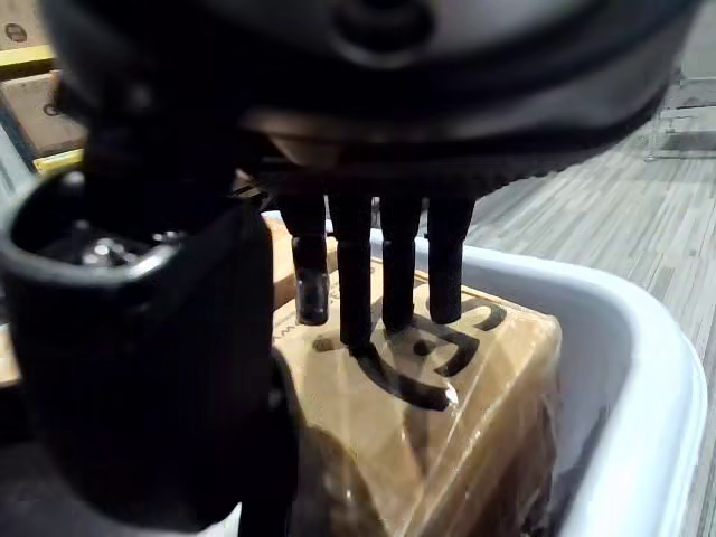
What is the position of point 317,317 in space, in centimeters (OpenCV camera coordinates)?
(-1.6, 1.3, 10.8)

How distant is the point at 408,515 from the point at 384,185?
7.2 cm

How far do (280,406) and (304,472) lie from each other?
22 millimetres

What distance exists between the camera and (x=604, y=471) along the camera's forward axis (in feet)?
0.39

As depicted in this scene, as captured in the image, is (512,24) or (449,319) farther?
(449,319)

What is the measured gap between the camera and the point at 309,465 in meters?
0.08

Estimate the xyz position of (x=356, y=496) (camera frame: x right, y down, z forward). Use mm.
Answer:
(-3, 51, 78)

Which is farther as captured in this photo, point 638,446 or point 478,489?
point 638,446

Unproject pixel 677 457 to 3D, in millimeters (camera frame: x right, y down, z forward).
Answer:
(110, 64, 117)

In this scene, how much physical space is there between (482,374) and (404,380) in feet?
0.08

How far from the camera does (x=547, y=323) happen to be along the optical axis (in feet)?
0.40

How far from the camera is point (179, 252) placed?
0.156ft

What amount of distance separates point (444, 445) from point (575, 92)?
0.08 meters

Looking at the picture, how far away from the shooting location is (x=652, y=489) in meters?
0.11

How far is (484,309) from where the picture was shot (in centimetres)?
12.3

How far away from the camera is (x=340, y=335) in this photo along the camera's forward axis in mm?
108

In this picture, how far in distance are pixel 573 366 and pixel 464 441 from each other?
0.441 ft

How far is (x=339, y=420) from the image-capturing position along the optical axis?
0.294ft

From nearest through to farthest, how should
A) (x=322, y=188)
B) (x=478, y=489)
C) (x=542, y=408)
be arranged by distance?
(x=322, y=188) → (x=478, y=489) → (x=542, y=408)

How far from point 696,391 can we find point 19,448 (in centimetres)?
22.8

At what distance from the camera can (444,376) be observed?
9.9 cm

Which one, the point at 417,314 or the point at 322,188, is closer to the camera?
the point at 322,188

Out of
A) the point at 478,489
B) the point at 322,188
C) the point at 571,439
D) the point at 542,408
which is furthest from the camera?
the point at 571,439
